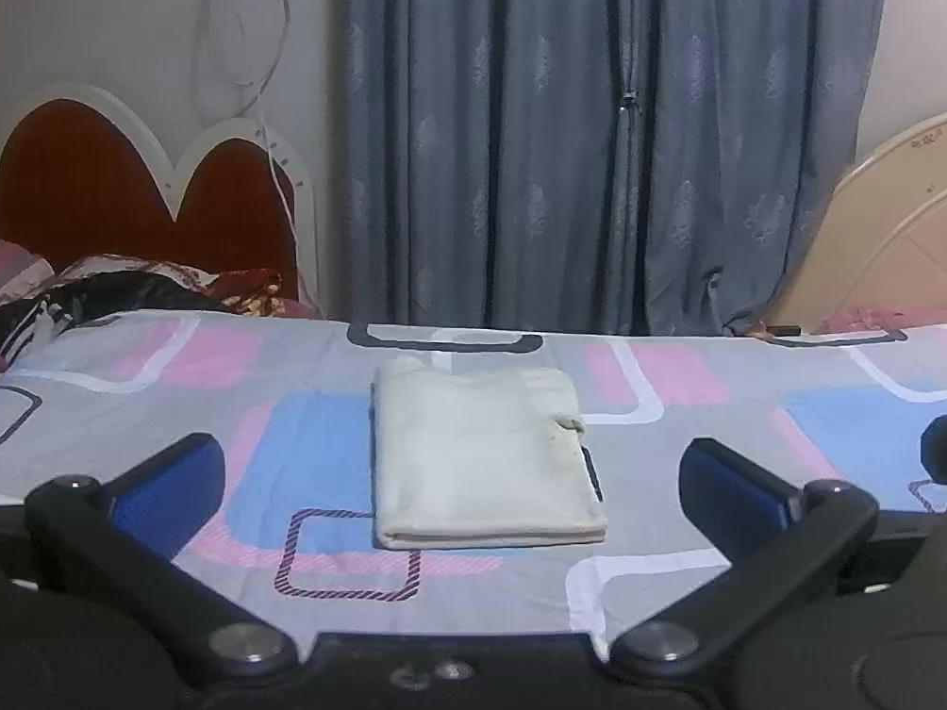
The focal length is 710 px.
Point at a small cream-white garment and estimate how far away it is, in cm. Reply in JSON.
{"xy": [480, 458], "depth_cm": 59.5}
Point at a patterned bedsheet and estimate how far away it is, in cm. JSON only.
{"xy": [281, 390], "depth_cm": 77.7}
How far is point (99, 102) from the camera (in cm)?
172.2
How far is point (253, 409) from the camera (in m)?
0.736
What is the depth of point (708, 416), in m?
0.725
